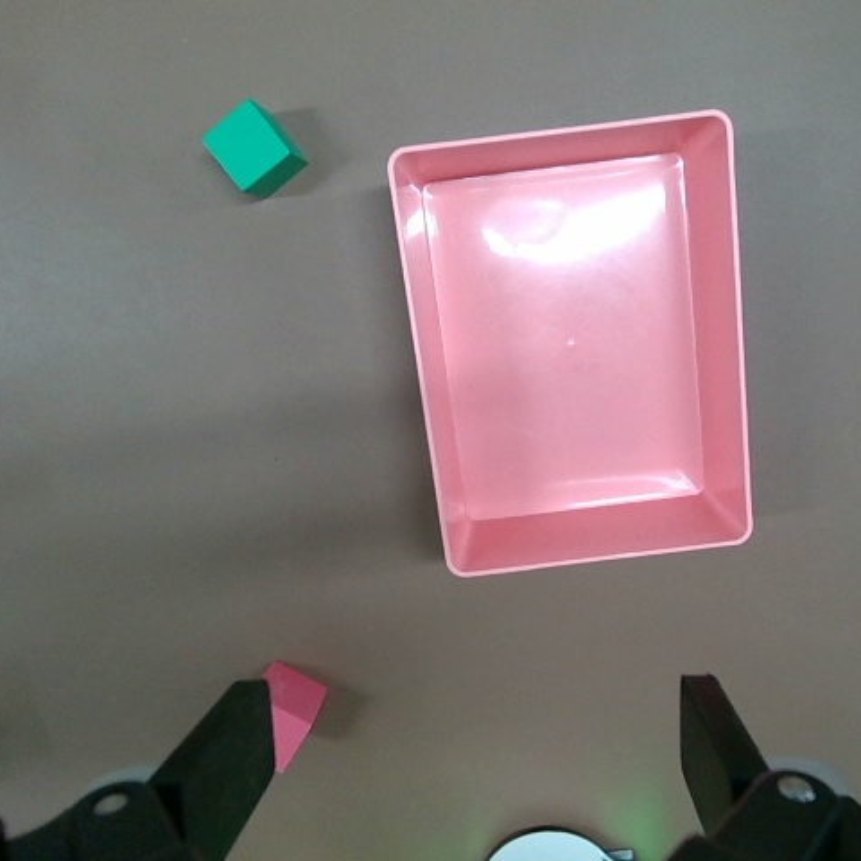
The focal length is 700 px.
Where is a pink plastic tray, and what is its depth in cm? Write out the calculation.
Position in the image: (573, 252)
Endpoints: (557, 129), (608, 557)
Apparent span = sqrt((608 - 557)^2 + (557 - 129)^2) = 431 px
Actual span: about 32.7 cm
Distance = focal length * actual span / apparent span = 700 * 32.7 / 431 = 53.1 cm
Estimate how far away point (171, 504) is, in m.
0.633
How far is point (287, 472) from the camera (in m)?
0.628
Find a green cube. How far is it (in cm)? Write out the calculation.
Position in the image: (250, 142)
Endpoints: (226, 173), (282, 127)
Apparent span = sqrt((282 - 226)^2 + (173 - 127)^2) = 72 px
Actual span: about 5.5 cm
Distance = focal length * actual span / apparent span = 700 * 5.5 / 72 = 53.5 cm
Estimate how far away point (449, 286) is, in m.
0.596
